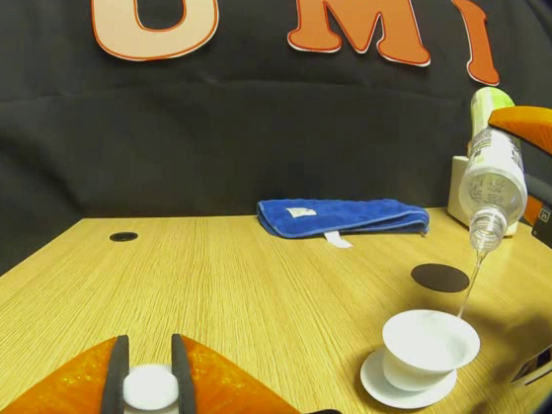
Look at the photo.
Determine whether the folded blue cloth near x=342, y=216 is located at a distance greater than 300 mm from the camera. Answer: Yes
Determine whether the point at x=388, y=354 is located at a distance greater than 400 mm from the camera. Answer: No
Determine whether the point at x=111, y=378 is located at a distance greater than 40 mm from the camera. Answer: Yes
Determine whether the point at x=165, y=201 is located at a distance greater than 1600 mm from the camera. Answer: No
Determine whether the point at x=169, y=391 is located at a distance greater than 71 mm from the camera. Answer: Yes
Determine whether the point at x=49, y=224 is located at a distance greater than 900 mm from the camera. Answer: No
